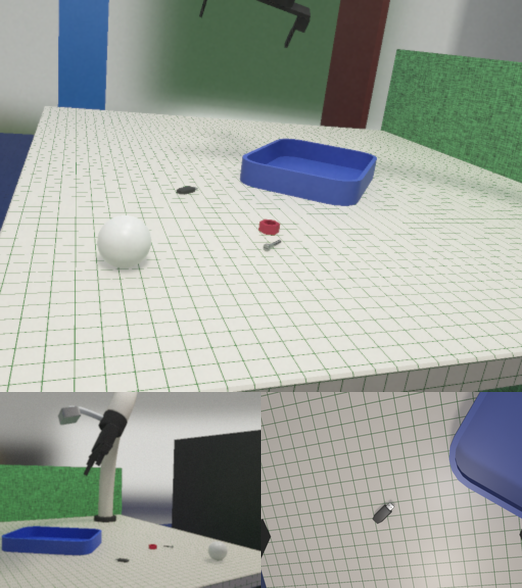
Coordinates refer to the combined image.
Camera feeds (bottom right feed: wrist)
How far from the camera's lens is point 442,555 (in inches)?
12.89

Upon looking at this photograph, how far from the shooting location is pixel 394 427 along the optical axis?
1.004 ft

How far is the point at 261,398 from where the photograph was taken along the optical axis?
33.3 centimetres

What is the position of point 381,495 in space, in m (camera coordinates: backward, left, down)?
(-0.327, 0.012, 0.007)

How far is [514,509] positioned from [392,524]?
0.457 ft

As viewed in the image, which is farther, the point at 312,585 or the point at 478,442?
the point at 312,585

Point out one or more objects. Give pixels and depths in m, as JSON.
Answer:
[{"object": "plug", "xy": [383, 513], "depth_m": 0.325}]

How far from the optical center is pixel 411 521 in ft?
1.07

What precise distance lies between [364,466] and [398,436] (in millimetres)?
54

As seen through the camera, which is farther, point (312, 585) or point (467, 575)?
point (312, 585)

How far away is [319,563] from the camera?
367mm

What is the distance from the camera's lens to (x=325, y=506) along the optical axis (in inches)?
13.65

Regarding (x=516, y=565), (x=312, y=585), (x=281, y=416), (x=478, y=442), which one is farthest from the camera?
(x=312, y=585)

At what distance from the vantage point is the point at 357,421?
31.4 centimetres

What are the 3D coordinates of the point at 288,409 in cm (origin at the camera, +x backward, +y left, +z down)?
(-32.9, 12.1, -9.5)

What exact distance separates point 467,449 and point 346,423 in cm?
13.9

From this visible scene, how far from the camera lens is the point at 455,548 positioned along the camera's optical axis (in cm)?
32.2

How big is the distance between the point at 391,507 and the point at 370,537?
51 mm
